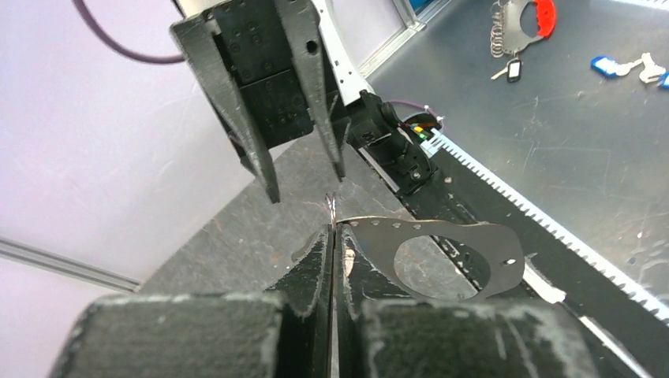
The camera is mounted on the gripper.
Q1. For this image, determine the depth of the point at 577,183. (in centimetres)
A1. 44 centimetres.

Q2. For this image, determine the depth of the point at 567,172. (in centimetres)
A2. 45 centimetres.

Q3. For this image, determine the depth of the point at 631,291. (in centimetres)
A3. 35 centimetres.

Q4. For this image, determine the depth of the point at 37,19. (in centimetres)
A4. 57 centimetres.

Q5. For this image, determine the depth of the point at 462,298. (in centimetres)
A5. 45 centimetres.

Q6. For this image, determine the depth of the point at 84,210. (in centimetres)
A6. 78 centimetres.

